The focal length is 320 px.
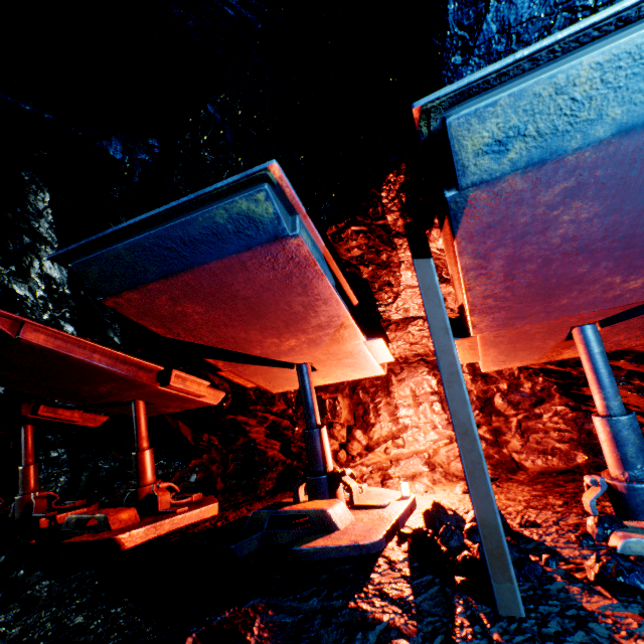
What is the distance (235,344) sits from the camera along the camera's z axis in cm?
311

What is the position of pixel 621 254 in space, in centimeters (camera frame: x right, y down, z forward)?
(170, -38, 182)

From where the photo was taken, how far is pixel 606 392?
8.12 ft

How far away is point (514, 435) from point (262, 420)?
14.3ft

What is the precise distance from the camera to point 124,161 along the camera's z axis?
2781 mm

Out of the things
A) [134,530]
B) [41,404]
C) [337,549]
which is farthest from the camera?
[41,404]

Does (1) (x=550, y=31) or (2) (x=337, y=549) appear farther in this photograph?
(2) (x=337, y=549)

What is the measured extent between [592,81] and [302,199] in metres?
1.65

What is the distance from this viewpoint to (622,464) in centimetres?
238

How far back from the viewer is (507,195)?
57.9 inches

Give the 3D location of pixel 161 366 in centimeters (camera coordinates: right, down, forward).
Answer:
(-206, 58, 414)

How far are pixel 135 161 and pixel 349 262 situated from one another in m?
2.13

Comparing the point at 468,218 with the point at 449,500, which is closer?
the point at 468,218

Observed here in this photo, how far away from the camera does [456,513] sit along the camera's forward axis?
2.60 metres

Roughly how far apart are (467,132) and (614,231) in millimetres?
1054

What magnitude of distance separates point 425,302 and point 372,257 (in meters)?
0.78

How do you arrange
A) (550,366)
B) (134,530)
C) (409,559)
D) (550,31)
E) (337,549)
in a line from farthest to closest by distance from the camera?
1. (550,366)
2. (134,530)
3. (337,549)
4. (409,559)
5. (550,31)

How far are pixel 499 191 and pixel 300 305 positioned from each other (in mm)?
1551

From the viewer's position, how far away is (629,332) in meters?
2.71

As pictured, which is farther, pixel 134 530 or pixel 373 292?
pixel 134 530

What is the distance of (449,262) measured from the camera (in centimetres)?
212

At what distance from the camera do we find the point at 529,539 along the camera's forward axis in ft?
7.07

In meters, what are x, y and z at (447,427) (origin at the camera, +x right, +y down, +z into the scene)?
(1.91, 1.60, 4.90)
